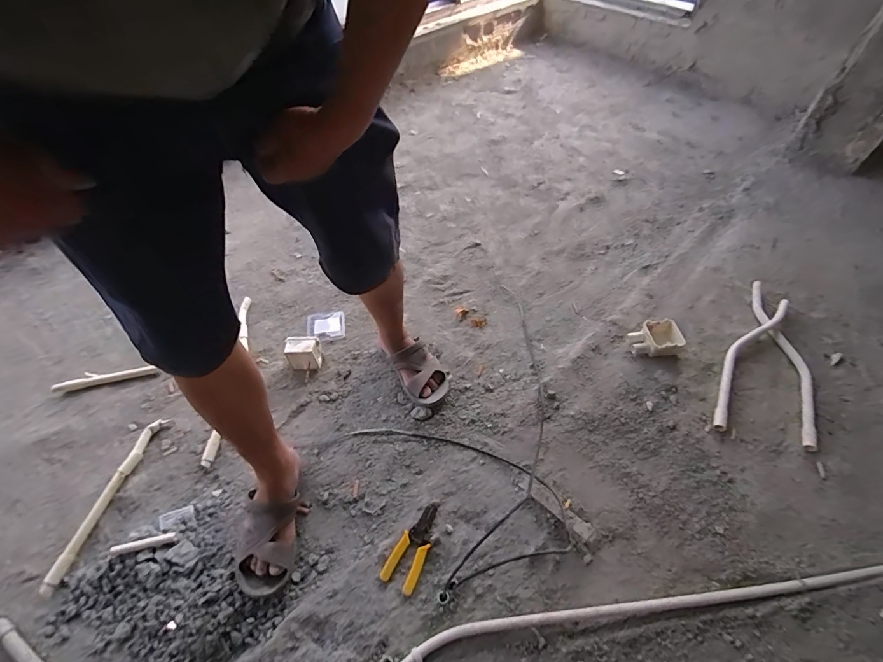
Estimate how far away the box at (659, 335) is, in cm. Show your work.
Opposite edges: (627, 340), (683, 334)
Physical size ~ 14.0 cm
Size in the image = sqrt((683 - 627)**2 + (340 - 334)**2) = 56 px
Focal length ~ 410 px
Depth = focal length * physical size / size in the image = 410 * 14.0 / 56 = 102.5 cm
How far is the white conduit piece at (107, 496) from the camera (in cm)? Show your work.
Opposite edges: (161, 419), (41, 595)
Physical size ~ 44.5 cm
Size in the image = sqrt((161 - 41)**2 + (595 - 419)**2) = 213 px
Depth = focal length * physical size / size in the image = 410 * 44.5 / 213 = 85.7 cm
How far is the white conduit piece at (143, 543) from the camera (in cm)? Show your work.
Opposite edges: (108, 552), (177, 536)
Physical size ~ 13.5 cm
Size in the image = sqrt((177 - 108)**2 + (552 - 536)**2) = 71 px
Depth = focal length * physical size / size in the image = 410 * 13.5 / 71 = 78.0 cm
